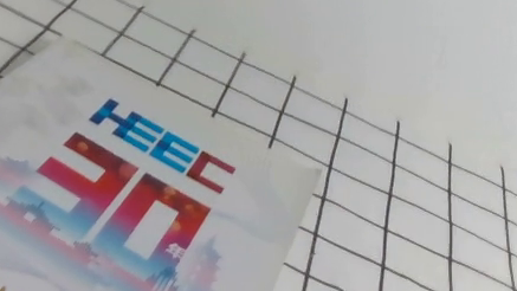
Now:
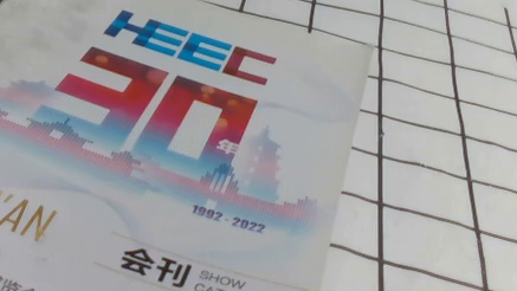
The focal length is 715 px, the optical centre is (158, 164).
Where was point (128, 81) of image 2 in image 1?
[101, 171]
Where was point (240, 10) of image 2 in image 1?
[215, 110]
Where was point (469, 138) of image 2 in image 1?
[387, 270]
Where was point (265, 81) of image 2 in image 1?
[221, 189]
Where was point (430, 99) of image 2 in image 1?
[362, 226]
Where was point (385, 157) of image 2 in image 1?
[311, 277]
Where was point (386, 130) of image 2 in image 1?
[317, 251]
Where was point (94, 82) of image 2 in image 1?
[71, 168]
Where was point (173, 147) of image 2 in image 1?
[128, 244]
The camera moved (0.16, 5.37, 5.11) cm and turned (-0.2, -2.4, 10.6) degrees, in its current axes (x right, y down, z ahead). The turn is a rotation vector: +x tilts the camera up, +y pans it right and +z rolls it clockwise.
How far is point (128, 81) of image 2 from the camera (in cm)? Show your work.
In image 1: (101, 171)
Lens distortion: small
With the camera's turn undone = (101, 171) rotated by (0.2, 2.4, -10.6) degrees = (133, 176)
Disparity in y = 176 - 81 = 95 px
Pixels from centre = 176 - 164 = 12 px
Depth = (focal length * move down - pixels from centre * move ahead) / disparity = (715 * 5.37 - 12 * 5.11) / 95 = (3839.55 - 61.32) / 95 = 3778.23 / 95 = 39.8 cm
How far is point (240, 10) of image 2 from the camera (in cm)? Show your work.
In image 1: (215, 110)
Lens distortion: small
With the camera's turn undone = (215, 110) rotated by (0.2, 2.4, -10.6) degrees = (234, 95)
Disparity in y = 95 - 10 = 85 px
Pixels from centre = 95 - 164 = -69 px
Depth = (focal length * move down - pixels from centre * move ahead) / disparity = (715 * 5.37 - (-69) * 5.11) / 85 = (3839.55 - (-352.59)) / 85 = 4192.14 / 85 = 49.3 cm
